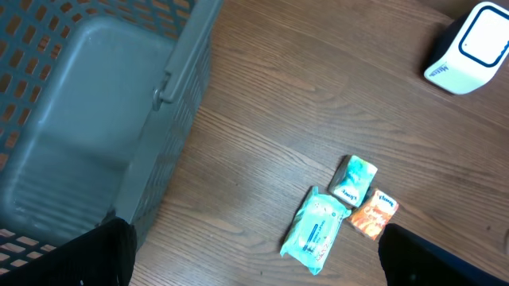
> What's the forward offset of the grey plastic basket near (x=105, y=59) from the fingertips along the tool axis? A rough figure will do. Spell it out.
three hundred seventy-one millimetres
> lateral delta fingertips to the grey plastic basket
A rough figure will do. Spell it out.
two hundred fifty millimetres to the left
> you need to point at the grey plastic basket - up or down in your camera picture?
up
